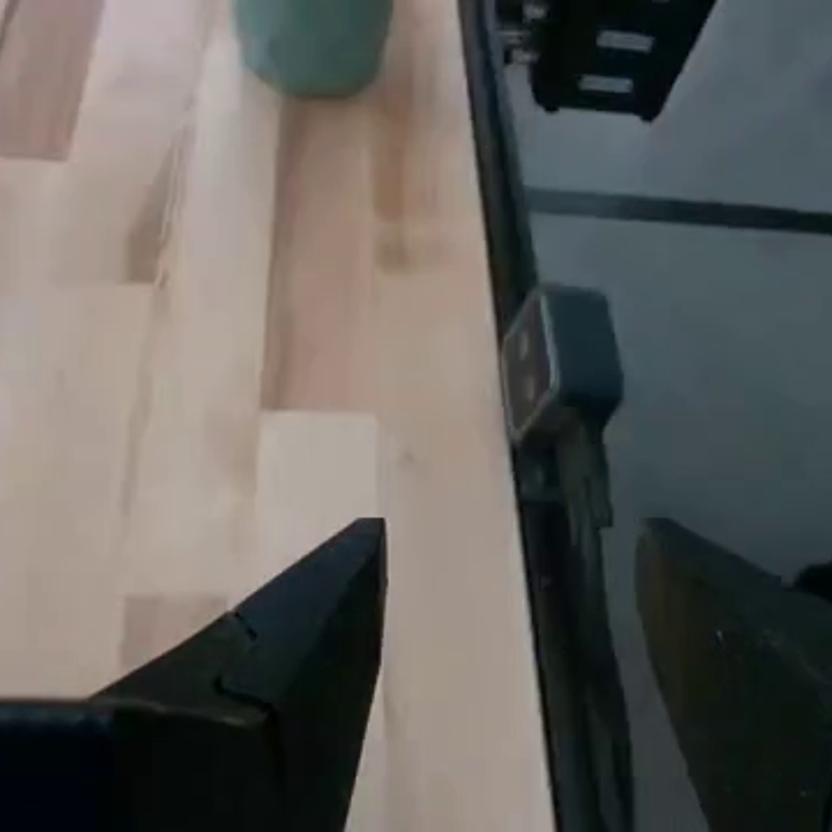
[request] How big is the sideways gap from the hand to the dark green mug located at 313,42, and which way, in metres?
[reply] 0.075 m left
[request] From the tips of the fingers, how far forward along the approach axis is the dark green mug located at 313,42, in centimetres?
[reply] approx. 28.2 cm
